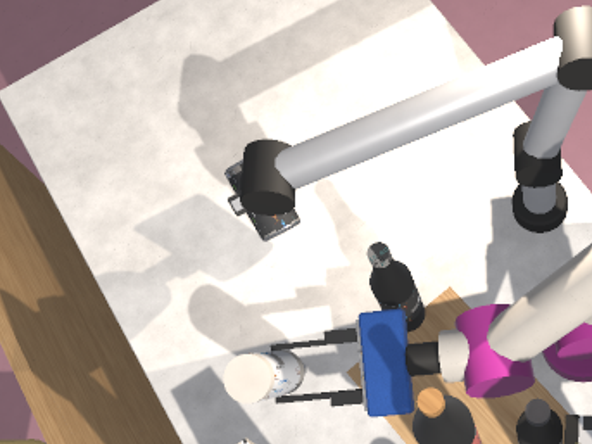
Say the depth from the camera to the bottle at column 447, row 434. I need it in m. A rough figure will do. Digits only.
1.1

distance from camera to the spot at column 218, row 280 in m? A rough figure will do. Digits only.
1.5

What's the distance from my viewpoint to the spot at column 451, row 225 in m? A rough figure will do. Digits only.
1.4

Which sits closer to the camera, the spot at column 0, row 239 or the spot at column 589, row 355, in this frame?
spot at column 589, row 355

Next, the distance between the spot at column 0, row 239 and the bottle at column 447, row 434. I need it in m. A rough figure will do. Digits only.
0.8

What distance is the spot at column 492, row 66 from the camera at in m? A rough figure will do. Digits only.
1.1

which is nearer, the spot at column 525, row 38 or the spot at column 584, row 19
spot at column 584, row 19

